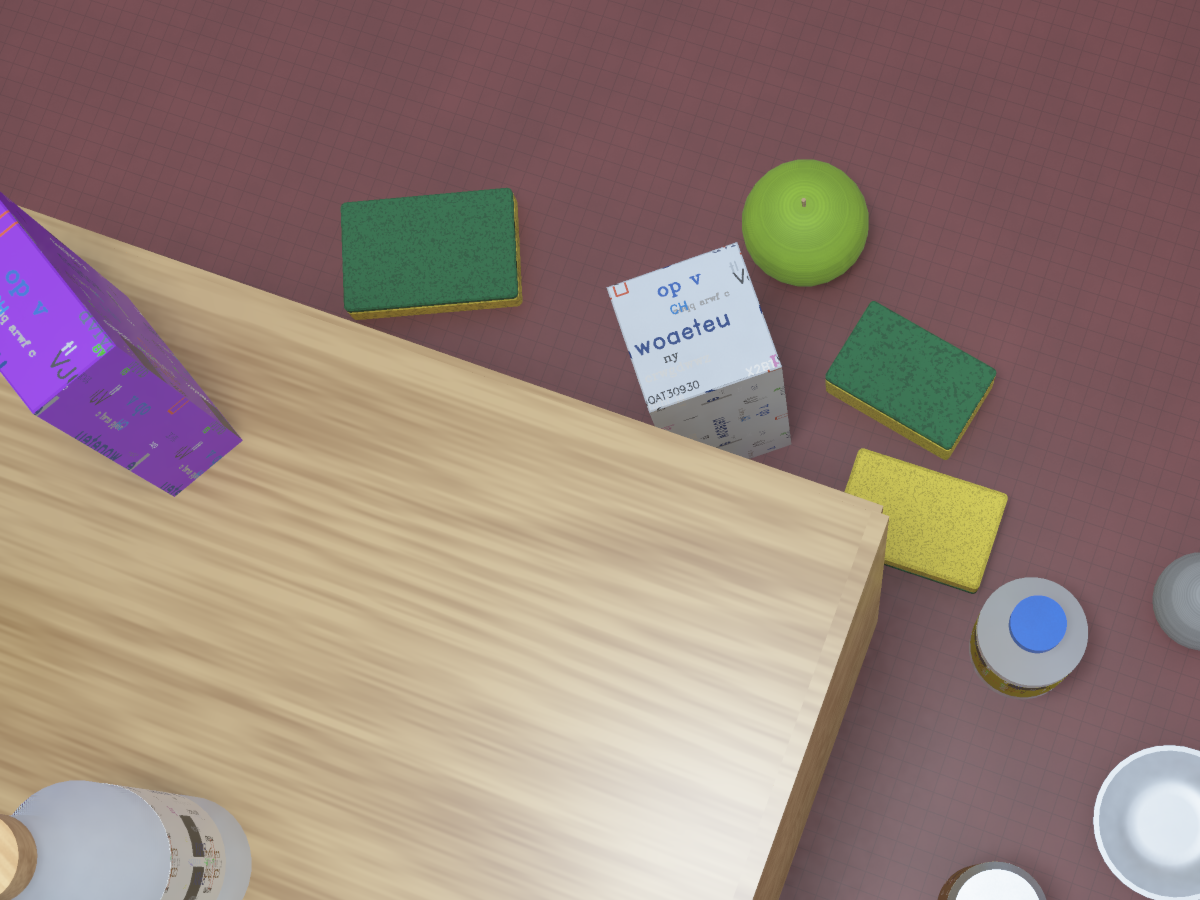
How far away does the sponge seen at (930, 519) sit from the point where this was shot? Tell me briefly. The depth of the sponge seen at (930, 519) is 128cm.
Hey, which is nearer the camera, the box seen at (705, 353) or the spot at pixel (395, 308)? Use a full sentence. Weighing the box seen at (705, 353) against the spot at pixel (395, 308) for camera distance, the nearer is the box seen at (705, 353).
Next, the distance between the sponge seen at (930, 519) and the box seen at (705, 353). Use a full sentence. The straight-line distance between the sponge seen at (930, 519) and the box seen at (705, 353) is 22cm.
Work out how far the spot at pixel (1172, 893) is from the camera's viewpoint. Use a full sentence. The distance from the camera to the spot at pixel (1172, 893) is 123cm.
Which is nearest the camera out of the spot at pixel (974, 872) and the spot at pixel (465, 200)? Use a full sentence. Weighing the spot at pixel (974, 872) against the spot at pixel (465, 200) for camera distance, the nearer is the spot at pixel (974, 872).
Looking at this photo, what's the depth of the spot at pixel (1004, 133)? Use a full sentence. The image puts the spot at pixel (1004, 133) at a depth of 135cm.
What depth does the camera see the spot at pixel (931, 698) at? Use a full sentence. Judging by eye, the spot at pixel (931, 698) is 128cm from the camera.
